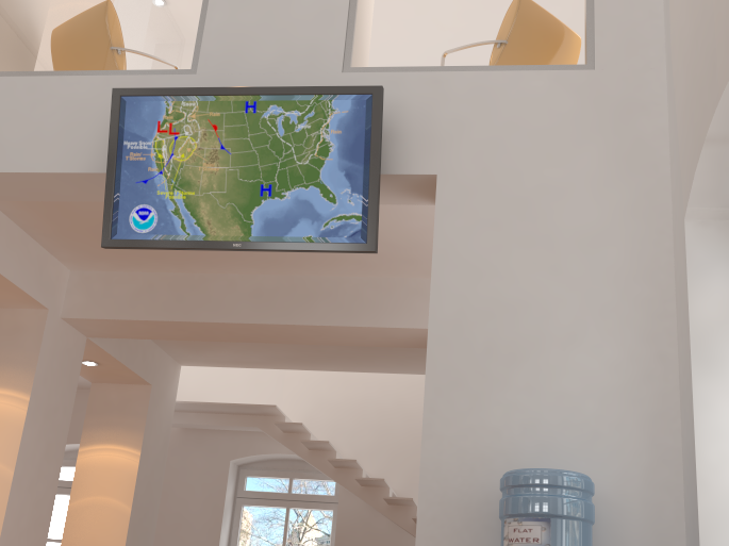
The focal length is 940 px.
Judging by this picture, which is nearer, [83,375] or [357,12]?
[357,12]

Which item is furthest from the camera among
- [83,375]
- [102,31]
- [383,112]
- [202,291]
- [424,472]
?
[83,375]

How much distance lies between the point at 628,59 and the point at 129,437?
6.28 metres

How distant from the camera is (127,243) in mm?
4705

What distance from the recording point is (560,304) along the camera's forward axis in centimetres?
433

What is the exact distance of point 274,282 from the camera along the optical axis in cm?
729

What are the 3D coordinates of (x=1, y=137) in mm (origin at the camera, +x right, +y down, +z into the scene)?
(-1965, -732, 5148)

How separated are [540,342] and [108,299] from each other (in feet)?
13.9

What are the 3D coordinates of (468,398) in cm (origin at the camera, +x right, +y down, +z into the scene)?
(47, 56, 423)

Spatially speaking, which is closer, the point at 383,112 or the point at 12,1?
the point at 383,112

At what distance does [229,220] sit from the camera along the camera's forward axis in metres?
4.64

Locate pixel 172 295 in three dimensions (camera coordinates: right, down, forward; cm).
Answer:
(-149, 17, 738)

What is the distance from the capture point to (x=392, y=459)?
10618mm

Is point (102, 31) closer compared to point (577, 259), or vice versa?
point (577, 259)

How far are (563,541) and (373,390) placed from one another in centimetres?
743

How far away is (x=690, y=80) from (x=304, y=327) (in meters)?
3.86

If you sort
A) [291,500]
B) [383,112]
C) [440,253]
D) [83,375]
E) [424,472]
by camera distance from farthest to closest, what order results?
1. [291,500]
2. [83,375]
3. [383,112]
4. [440,253]
5. [424,472]

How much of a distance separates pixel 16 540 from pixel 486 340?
4311 mm

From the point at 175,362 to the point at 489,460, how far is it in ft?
20.8

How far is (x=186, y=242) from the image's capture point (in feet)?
15.3

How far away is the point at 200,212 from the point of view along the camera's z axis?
15.3 ft

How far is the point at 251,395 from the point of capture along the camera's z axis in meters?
11.1

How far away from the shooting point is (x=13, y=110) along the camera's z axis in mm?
5206
